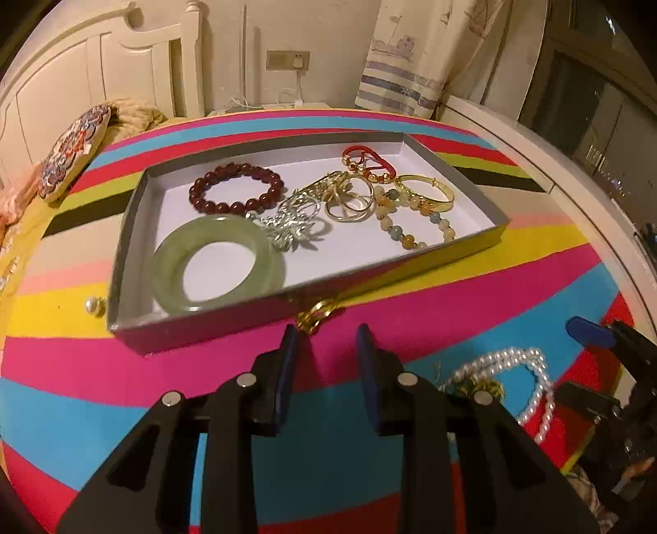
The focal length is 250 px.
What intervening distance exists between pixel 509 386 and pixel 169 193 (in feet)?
1.04

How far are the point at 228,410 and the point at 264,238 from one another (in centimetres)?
10.9

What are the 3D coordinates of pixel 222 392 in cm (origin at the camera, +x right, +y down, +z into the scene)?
(-3.4, 3.9, 6.9)

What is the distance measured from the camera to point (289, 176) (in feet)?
0.74

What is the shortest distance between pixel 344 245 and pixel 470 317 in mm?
102

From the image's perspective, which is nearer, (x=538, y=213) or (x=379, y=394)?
(x=379, y=394)

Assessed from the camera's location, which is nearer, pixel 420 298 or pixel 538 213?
pixel 420 298

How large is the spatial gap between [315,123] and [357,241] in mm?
265

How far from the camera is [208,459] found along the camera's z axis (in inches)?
1.73

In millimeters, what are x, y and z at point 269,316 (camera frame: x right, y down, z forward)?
(-31, 24, 128)

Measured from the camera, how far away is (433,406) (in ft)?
0.21

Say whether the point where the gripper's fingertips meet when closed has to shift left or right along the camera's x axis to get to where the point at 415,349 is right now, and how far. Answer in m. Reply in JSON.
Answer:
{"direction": "right", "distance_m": 0.050}

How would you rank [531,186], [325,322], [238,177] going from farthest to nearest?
[531,186], [238,177], [325,322]

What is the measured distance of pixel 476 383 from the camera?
0.12 meters

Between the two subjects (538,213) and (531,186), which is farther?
(531,186)

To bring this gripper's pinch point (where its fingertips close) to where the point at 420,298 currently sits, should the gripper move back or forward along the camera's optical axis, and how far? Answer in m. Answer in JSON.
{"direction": "forward", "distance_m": 0.027}

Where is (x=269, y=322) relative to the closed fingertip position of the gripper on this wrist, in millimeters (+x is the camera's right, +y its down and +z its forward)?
(-32, -7, 3)

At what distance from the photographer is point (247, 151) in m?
0.22

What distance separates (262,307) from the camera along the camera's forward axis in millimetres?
119

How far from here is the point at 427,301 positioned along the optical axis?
0.16 m

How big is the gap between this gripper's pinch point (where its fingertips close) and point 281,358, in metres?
0.04

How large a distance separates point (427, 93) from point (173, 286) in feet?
2.35

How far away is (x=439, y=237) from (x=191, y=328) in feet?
0.61

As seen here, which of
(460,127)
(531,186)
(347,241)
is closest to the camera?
(347,241)

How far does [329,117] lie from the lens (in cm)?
37.2

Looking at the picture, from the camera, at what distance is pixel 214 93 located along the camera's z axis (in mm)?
780

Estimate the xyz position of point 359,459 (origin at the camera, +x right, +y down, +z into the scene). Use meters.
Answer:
(0.015, 0.089, 0.095)
